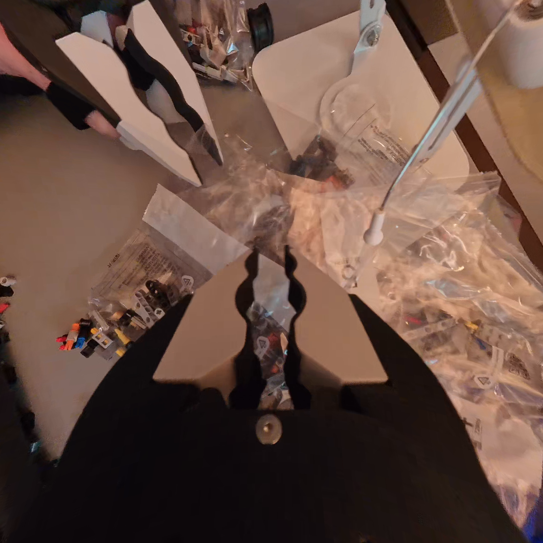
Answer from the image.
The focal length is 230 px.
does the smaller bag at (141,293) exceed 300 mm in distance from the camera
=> no
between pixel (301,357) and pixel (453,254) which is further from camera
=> pixel (453,254)
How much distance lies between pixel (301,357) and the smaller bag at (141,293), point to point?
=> 197 mm
